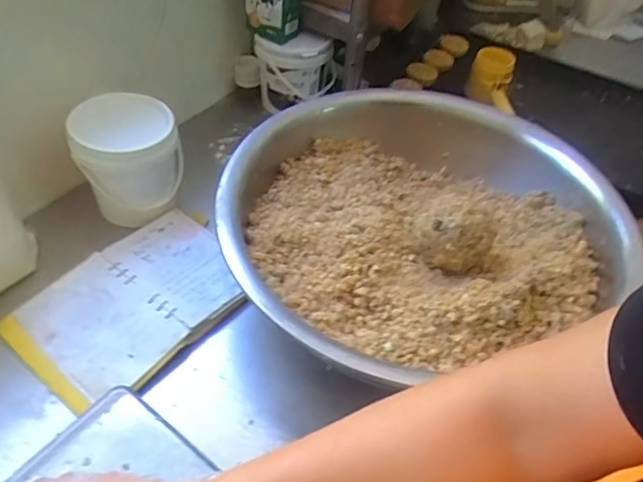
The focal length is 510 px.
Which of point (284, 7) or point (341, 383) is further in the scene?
point (284, 7)

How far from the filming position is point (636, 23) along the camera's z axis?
1.311m

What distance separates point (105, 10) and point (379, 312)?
66.9 cm

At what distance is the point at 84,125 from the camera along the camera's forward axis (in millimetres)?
730

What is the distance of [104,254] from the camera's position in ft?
2.530

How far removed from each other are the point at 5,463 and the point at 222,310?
0.312 m

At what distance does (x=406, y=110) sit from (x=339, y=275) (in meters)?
0.382

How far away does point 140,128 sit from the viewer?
77.2 cm

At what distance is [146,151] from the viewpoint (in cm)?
72.6

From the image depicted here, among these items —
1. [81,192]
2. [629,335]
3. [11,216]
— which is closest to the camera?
[629,335]

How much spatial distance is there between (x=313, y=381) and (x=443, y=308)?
0.197 meters

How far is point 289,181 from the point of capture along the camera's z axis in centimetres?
81.4

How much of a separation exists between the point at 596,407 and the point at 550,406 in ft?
0.082

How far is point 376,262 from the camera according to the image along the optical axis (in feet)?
2.166

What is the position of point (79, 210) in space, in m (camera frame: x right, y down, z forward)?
(-0.401, -0.050, 0.844)

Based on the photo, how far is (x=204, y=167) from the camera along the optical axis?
40.61 inches

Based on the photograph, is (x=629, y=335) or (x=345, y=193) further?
(x=345, y=193)

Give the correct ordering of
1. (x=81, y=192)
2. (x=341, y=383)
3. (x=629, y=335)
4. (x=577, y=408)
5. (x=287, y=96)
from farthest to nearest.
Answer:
1. (x=287, y=96)
2. (x=81, y=192)
3. (x=341, y=383)
4. (x=577, y=408)
5. (x=629, y=335)

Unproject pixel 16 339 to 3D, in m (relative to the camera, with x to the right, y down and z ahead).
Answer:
(-0.413, 0.134, 0.688)

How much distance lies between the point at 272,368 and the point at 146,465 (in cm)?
22.4

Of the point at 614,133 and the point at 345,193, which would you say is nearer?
the point at 345,193

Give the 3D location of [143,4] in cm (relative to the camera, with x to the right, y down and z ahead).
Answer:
(-30.2, -40.3, 86.5)

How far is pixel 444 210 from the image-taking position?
62.7 cm
